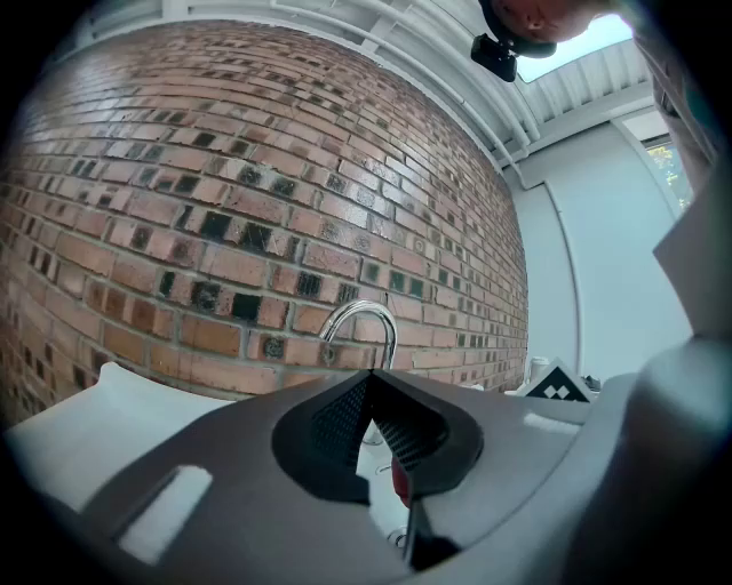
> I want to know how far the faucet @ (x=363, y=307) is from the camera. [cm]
25.8cm
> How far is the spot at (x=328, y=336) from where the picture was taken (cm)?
23.0cm
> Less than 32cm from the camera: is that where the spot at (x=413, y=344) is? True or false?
false
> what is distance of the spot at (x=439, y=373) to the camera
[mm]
465mm
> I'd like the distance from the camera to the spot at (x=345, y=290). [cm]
34.6cm
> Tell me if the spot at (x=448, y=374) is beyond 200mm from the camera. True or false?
true
